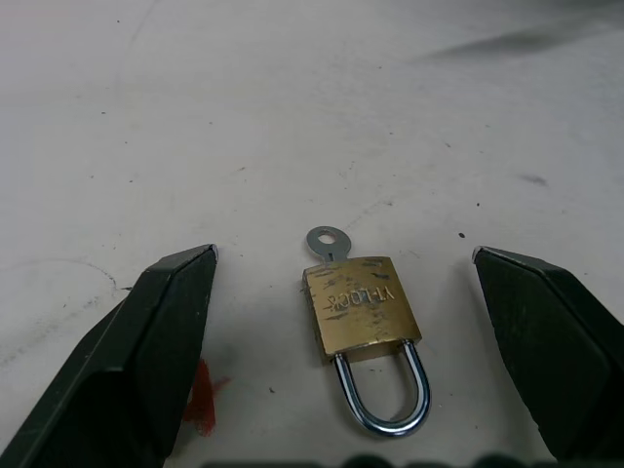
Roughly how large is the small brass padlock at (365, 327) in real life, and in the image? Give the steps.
Physical span ≈ 5.6 cm
Endpoints: (332, 227), (402, 435)
Span in pixels = √((402 − 332)² + (435 − 227)²) = 219 px
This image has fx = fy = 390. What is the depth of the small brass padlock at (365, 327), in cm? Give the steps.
Depth = focal length × physical span / span in pixels = 390 × 5.6 / 219 = 10.0 cm
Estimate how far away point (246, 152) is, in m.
0.13
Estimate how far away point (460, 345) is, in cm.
9.4
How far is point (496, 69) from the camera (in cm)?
17.3
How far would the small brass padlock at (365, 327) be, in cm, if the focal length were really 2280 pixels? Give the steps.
Depth = focal length × physical span / span in pixels = 2280 × 5.6 / 219 = 58.3 cm
